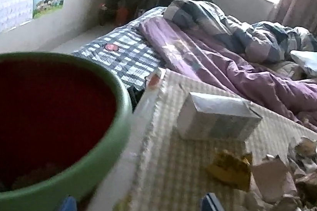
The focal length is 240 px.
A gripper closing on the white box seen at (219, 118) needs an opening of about 5.7 centimetres.
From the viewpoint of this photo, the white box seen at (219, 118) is 26.8 centimetres away.
